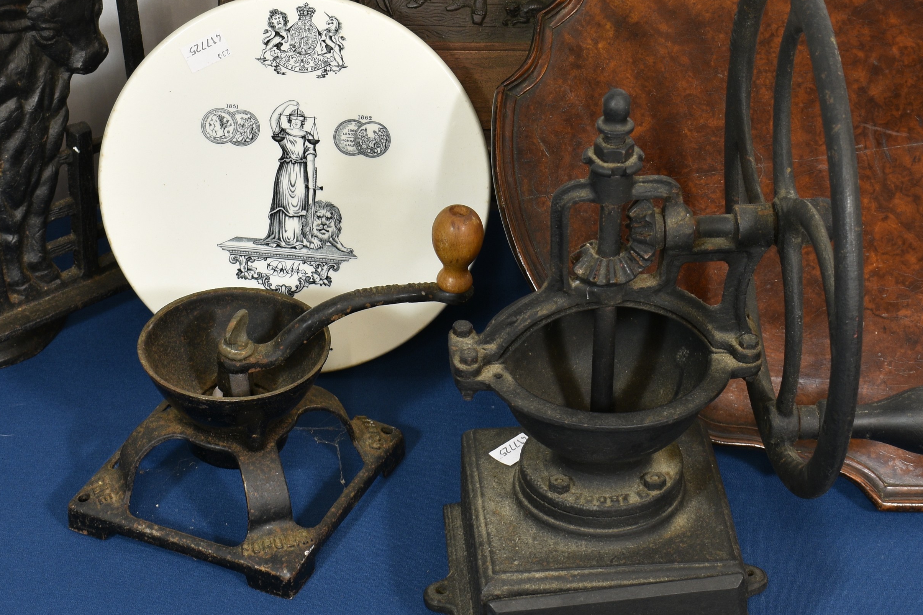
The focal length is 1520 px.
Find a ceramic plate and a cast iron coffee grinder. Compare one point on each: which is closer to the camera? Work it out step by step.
Ceramic plate: pixel (289, 160), depth ≈ 99.9 cm
Cast iron coffee grinder: pixel (642, 390), depth ≈ 82.7 cm
Comparison: 82.7 < 99.9
Closer to the camera: cast iron coffee grinder
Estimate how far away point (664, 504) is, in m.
0.814
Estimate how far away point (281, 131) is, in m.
0.999
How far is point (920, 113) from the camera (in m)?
0.998
